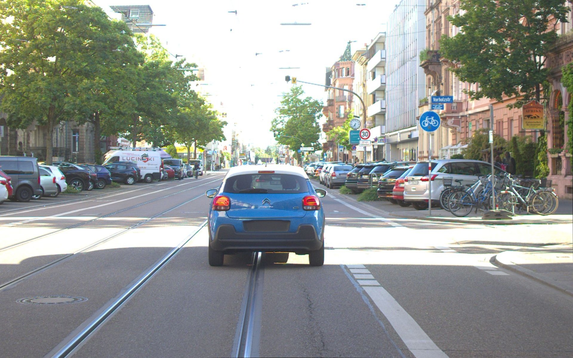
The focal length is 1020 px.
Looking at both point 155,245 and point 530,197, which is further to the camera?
point 530,197

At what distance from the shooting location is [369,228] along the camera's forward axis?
23.4m

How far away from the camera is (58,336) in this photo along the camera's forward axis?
9.00 metres

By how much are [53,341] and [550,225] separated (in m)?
18.3

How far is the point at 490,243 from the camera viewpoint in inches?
773

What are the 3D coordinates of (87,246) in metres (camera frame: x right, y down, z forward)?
(-3.60, 1.29, 18.67)

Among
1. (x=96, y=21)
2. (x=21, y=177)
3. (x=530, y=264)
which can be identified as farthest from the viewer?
(x=96, y=21)

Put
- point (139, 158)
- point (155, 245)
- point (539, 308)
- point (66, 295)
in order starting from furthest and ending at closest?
1. point (139, 158)
2. point (155, 245)
3. point (66, 295)
4. point (539, 308)

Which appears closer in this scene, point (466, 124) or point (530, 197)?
point (530, 197)

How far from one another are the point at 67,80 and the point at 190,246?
29.2 m

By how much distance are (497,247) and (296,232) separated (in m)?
6.16

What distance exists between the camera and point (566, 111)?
38259 mm

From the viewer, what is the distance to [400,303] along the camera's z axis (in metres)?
11.1

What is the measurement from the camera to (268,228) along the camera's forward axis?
14049 millimetres

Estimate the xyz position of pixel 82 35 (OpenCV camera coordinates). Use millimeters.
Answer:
(-10304, -7092, 52168)

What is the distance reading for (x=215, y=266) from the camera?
15007 mm

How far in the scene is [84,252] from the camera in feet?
57.2

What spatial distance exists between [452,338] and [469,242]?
10.9 meters

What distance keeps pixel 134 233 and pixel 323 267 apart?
8285mm

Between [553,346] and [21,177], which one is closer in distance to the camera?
[553,346]

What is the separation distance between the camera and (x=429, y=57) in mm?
77447

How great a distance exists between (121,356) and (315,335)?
186cm

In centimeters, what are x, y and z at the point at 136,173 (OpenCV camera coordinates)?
(-1033, -11, 7117)
